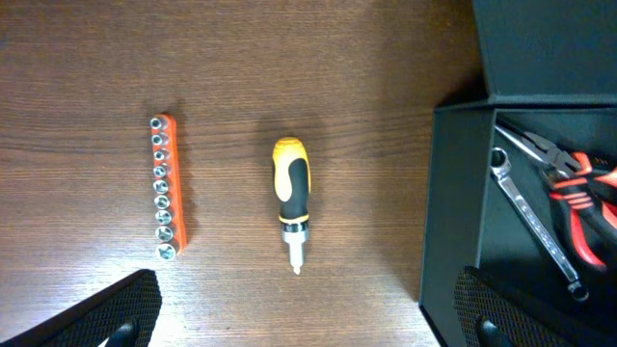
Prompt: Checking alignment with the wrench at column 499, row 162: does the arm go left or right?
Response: right

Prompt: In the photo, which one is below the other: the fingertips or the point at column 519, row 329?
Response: the point at column 519, row 329

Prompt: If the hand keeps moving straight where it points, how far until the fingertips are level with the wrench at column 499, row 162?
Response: 16.3cm

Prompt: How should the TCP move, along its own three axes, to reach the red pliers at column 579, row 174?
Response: 21.4cm right, 3.6cm down and 14.9cm forward

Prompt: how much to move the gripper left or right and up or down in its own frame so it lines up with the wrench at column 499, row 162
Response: 15.6cm right and 3.1cm down

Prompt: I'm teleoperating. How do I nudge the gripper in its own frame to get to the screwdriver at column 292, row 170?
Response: 1.3cm left, 3.0cm down and 14.5cm forward

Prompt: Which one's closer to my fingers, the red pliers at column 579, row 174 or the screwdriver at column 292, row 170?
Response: the screwdriver

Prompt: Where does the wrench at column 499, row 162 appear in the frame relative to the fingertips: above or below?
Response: above

